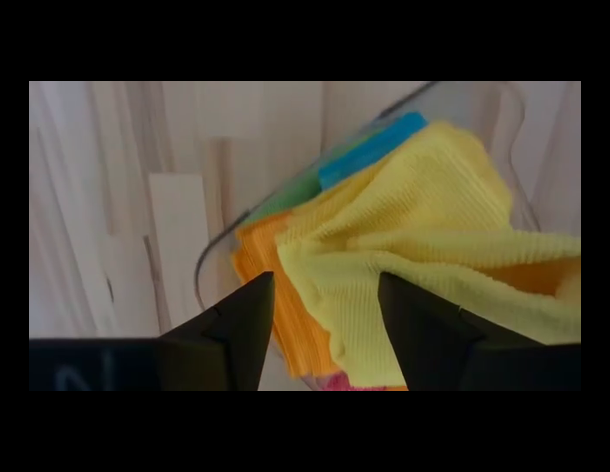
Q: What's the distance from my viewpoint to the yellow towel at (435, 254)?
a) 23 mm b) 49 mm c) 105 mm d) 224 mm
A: c)
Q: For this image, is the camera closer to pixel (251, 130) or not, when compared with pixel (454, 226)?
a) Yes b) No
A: b)
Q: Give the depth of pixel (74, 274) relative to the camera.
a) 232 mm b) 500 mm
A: a)
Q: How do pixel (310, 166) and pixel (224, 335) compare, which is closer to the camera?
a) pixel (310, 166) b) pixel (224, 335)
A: b)
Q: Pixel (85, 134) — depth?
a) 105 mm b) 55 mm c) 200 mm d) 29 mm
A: c)
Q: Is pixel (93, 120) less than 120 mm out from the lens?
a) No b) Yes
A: a)
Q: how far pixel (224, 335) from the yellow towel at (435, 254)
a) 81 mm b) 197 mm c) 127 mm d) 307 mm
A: a)
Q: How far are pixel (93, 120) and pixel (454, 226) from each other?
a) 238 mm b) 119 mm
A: a)
